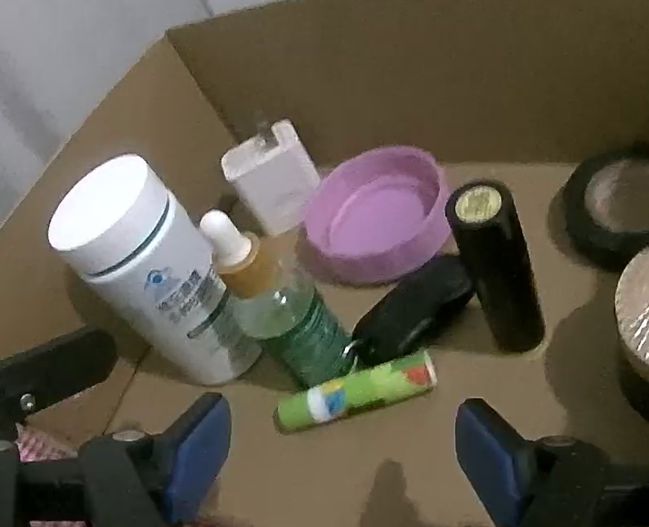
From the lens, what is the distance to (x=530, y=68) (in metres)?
0.256

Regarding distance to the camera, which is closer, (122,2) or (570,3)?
(570,3)

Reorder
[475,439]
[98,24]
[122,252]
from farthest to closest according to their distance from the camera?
[98,24]
[122,252]
[475,439]

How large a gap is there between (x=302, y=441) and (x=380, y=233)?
0.109 metres

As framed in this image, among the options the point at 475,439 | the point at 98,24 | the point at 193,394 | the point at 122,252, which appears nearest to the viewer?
the point at 475,439

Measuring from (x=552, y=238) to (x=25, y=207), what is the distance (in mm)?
242

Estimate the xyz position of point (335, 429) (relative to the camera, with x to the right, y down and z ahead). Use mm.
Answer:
(4, 68, 243)

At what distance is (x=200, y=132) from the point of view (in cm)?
35.0

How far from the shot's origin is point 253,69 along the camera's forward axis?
327 millimetres

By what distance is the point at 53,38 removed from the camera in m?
1.181

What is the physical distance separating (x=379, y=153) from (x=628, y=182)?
0.127 metres

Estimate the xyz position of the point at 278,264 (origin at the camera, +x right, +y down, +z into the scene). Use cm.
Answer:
(-1.7, 0.0, 22.3)

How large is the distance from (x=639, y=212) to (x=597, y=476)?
0.193 m

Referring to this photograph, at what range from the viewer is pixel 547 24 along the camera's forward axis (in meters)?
0.236

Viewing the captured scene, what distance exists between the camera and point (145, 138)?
316mm

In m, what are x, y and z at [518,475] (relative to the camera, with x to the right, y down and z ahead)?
(0.031, 0.034, 0.090)

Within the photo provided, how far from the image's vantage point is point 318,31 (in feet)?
0.953

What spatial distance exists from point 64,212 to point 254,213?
4.63 inches

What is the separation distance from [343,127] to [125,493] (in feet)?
0.934

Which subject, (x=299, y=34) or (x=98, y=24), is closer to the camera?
(x=299, y=34)

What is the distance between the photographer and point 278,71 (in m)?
0.321

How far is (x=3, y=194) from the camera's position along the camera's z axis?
1.151m

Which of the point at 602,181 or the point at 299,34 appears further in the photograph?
the point at 299,34
